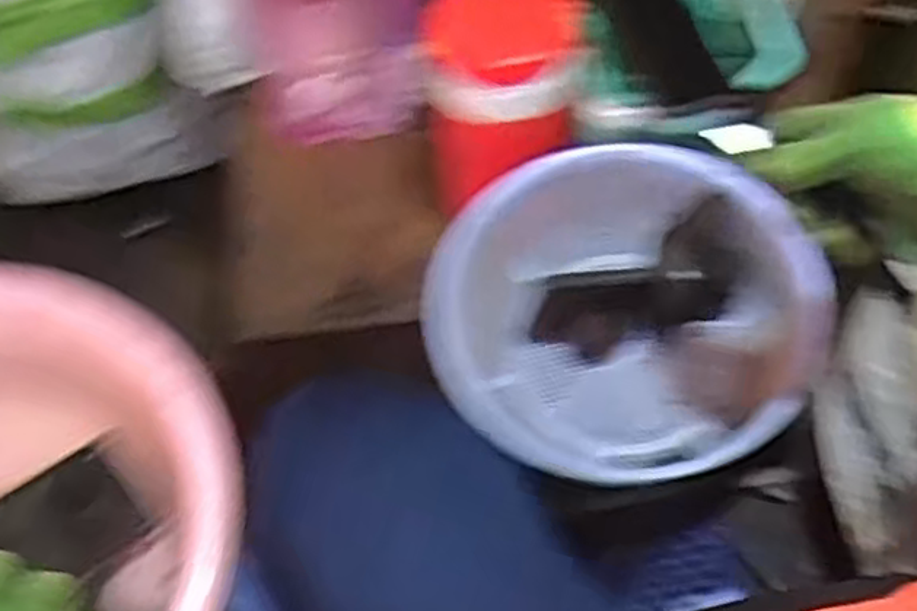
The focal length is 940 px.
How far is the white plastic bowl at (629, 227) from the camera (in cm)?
69.1
